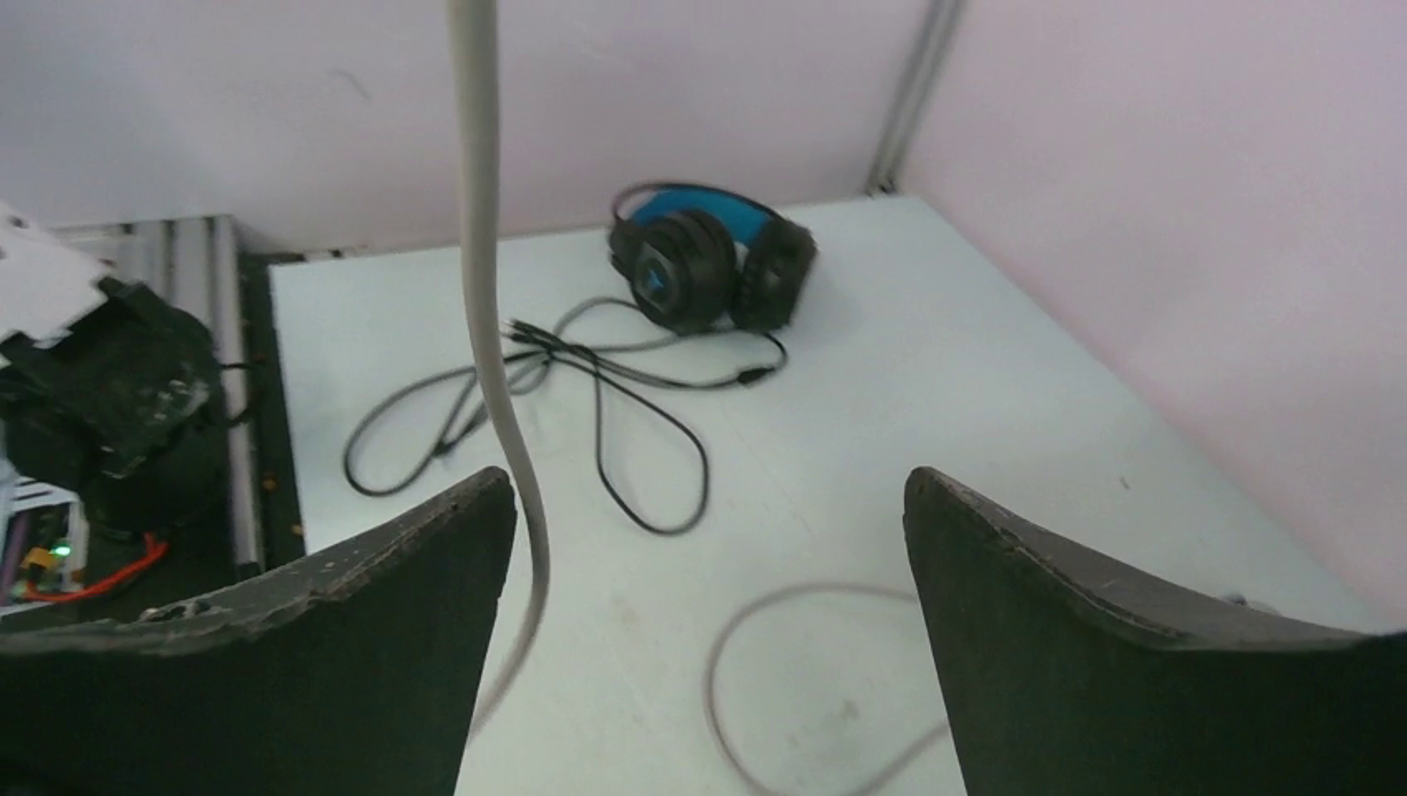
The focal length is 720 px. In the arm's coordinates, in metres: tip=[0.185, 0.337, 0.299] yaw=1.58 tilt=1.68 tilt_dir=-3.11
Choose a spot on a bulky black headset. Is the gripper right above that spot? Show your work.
Bulky black headset: at (676, 239)
Where the gripper would land: below the picture
Gap right in the picture ≈ 0.003 m
Gap up in the picture ≈ 0.391 m
Picture right, in the arm's axes = (cos(yaw), sin(yaw)) = (cos(1.58), sin(1.58)) = (-0.009, 1.000)
Picture up, in the arm's axes = (-sin(yaw), cos(yaw)) = (-1.000, -0.009)
Move = gap right × picture right + gap up × picture up = 0.003 × (-0.009, 1.000) + 0.391 × (-1.000, -0.009) = (-0.391, -0.001) m
Goal = tip + move = (0.185, 0.337) + (-0.391, -0.001) = (-0.206, 0.336) m
Length of the move = √((-0.391)² + (-0.001)²) = 0.391 m
Lined up (within 0.02 m)? 0.391 ≥ 0.02, so no
